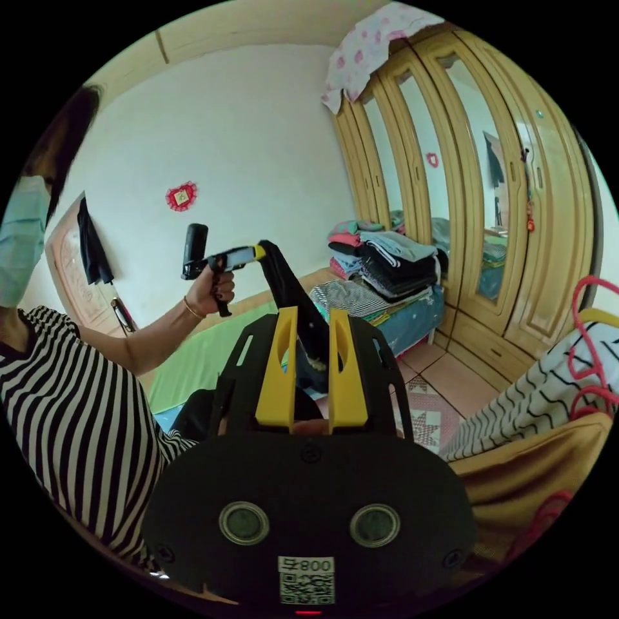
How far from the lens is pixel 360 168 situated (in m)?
1.869

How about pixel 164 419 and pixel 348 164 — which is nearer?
pixel 164 419

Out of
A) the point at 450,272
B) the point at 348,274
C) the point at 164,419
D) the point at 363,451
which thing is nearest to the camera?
the point at 363,451

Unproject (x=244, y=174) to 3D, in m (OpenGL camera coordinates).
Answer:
(-0.871, 1.845, -1.842)

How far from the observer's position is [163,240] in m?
1.815

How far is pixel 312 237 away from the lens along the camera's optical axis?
2.476 m

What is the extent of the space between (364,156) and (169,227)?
268.2cm

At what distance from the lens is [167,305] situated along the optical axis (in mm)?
2149

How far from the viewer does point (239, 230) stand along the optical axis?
2129 mm

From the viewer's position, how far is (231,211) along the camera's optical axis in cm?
199.4

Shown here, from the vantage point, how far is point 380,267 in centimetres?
148.8

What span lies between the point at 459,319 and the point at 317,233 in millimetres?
2133

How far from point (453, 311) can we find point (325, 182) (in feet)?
7.714

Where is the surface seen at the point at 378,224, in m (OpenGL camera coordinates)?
(0.817, 1.109, -1.936)

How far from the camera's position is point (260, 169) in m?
1.874

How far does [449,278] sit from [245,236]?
244.7cm

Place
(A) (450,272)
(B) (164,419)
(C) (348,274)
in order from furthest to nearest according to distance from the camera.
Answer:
(C) (348,274) → (A) (450,272) → (B) (164,419)

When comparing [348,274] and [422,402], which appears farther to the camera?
[348,274]

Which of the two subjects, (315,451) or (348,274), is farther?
(348,274)

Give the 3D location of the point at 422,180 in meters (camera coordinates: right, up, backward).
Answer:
(1.083, 1.317, -1.272)

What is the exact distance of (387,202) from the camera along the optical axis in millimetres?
1833

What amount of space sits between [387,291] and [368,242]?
558 mm

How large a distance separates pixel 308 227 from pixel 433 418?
2.700 metres
